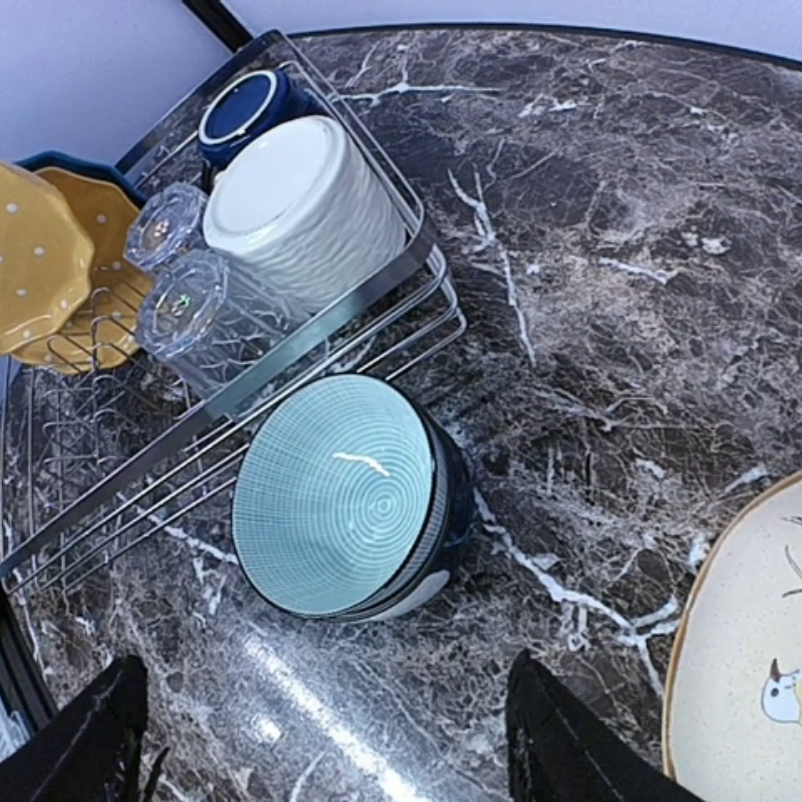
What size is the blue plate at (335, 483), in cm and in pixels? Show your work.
Real size: about 10.8 cm
Edges: (278, 605), (388, 385)
Size in pixels = sqrt((388 - 278)^2 + (605 - 385)^2) = 246 px
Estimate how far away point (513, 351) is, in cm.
30.7
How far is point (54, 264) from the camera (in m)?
0.38
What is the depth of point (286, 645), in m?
0.32
